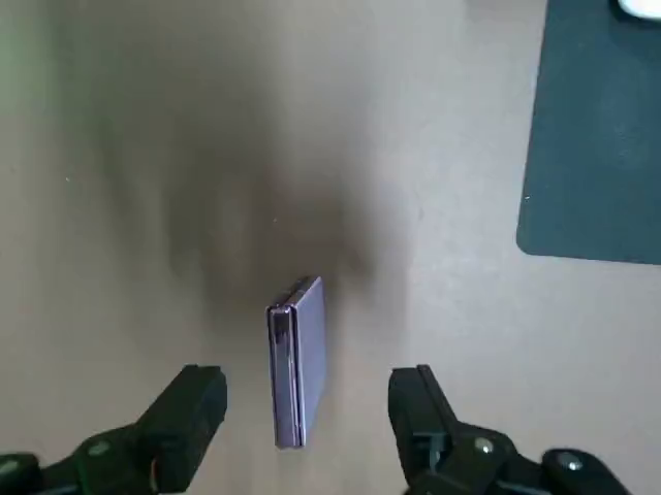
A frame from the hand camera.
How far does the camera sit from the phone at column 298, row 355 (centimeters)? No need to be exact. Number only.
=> 19
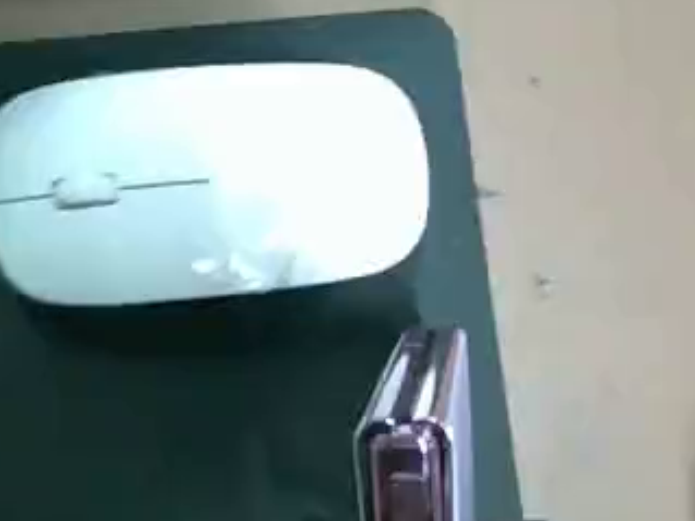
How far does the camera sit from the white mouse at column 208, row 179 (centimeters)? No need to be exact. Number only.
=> 22
